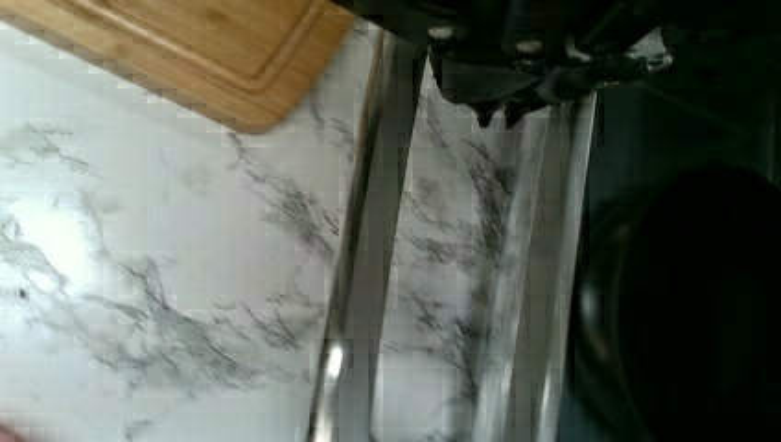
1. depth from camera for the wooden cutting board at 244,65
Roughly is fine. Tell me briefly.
Roughly 289 mm from the viewpoint.
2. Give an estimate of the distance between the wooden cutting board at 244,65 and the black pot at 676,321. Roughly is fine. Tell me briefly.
Straight line: 281 mm.
